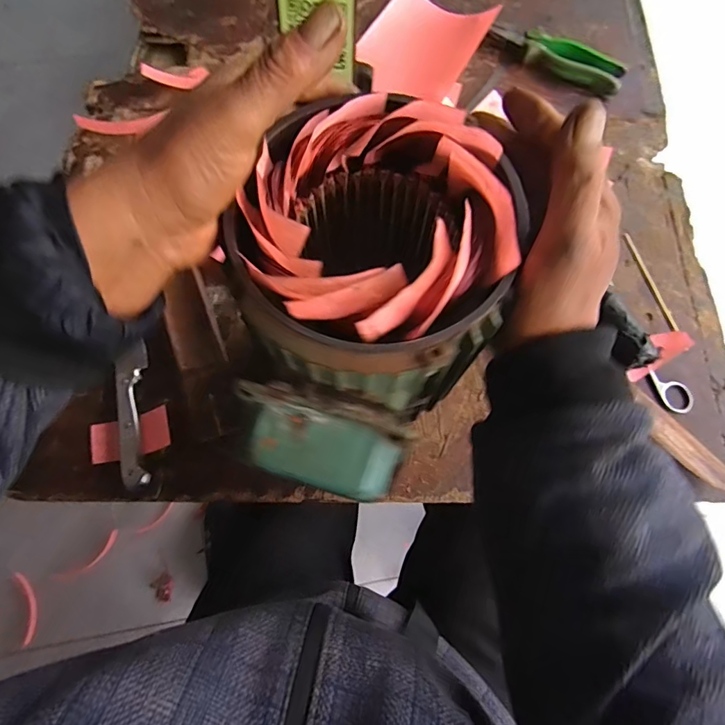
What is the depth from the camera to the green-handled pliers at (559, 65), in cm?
58.6
